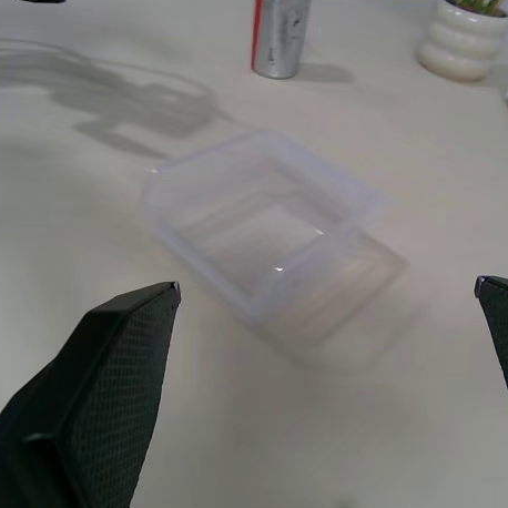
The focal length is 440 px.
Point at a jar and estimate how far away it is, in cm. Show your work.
Pixel: (281, 30)
Opposite edges: (254, 32), (305, 34)
Size in the image = sqrt((305 - 254)^2 + (34 - 32)^2) = 51 px
Actual size: about 5.3 cm
Distance from the camera = focal length * actual size / size in the image = 440 * 5.3 / 51 = 45.7 cm
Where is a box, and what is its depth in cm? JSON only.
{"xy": [265, 239], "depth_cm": 27.7}
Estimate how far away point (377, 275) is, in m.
0.273
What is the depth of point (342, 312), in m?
0.246
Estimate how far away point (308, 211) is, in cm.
30.4
